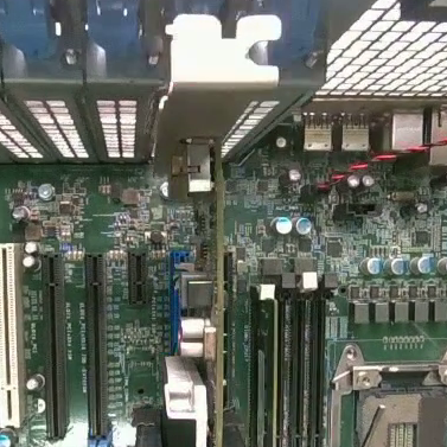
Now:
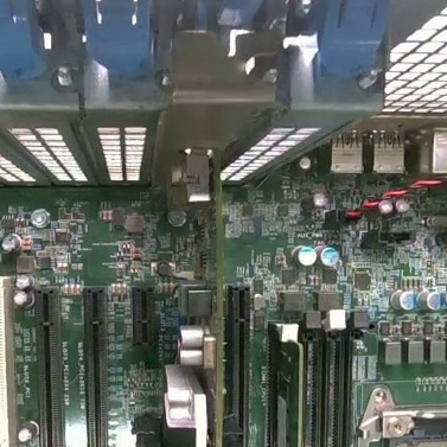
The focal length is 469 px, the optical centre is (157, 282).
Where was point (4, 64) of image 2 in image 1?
[25, 46]
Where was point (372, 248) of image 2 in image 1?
[343, 220]
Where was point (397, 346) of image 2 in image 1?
[365, 307]
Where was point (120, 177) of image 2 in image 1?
[117, 154]
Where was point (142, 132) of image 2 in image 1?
[133, 106]
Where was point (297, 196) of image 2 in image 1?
[275, 172]
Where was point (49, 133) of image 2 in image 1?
[57, 106]
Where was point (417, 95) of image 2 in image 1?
[372, 79]
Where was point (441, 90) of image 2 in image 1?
[391, 75]
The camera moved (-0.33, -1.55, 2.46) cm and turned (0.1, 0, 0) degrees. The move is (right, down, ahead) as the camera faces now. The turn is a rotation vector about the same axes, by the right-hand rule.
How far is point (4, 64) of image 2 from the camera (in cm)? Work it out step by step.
Match in image 1: (25, 46)
Lens distortion: small
Without the rotation = (25, 46) rotated by (-0.1, 0, 0) degrees = (25, 47)
Disparity in x = 25 − 4 = 21 px
Pixels from centre = 25 − 157 = -132 px
Depth = (focal length × move right − pixels from centre × move ahead) ÷ disparity = (469 × (-0.33) − (-132) × 2.46) ÷ 21 = (-154.77 − (-324.72)) ÷ 21 = 169.95 ÷ 21 = 8.1 cm
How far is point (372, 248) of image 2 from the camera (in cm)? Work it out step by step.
Match in image 1: (343, 220)
Lens distortion: small
Without the rotation = (343, 220) rotated by (-0.1, 0, 0) degrees = (343, 221)
Disparity in x = 343 − 372 = -29 px
Pixels from centre = 343 − 157 = 186 px
Depth = (focal length × move right − pixels from centre × move ahead) ÷ disparity = (469 × (-0.33) − 186 × 2.46) ÷ (-29) = (-154.77 − 457.56) ÷ (-29) = -612.33 ÷ (-29) = 21.1 cm
